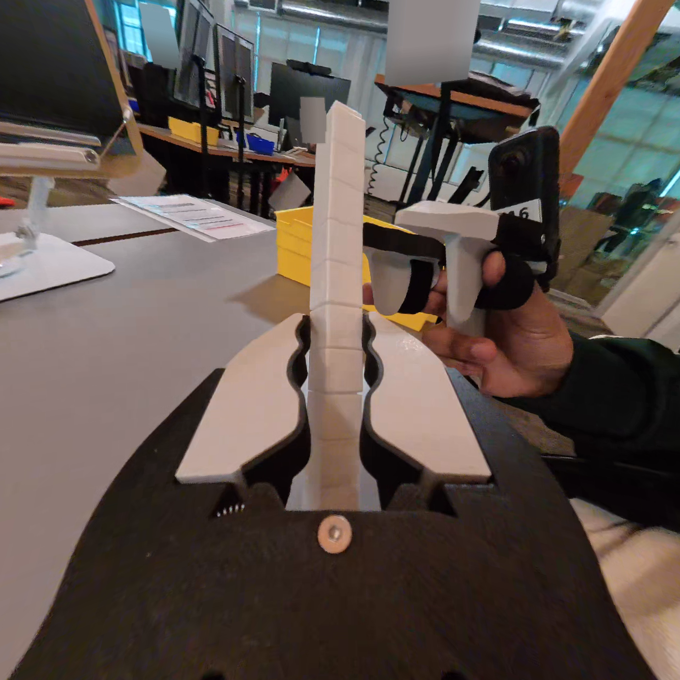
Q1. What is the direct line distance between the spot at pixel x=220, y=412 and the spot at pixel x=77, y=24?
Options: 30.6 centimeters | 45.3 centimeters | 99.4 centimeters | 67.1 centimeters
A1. 45.3 centimeters

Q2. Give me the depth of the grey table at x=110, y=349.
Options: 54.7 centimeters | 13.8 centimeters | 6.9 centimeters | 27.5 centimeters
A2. 27.5 centimeters

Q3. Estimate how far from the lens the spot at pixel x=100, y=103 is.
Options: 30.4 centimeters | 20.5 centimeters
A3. 30.4 centimeters

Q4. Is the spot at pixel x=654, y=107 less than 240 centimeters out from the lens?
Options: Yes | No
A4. No

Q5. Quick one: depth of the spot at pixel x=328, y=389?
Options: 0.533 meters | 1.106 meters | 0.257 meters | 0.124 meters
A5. 0.124 meters

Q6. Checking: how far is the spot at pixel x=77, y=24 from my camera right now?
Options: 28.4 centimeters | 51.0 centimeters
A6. 28.4 centimeters

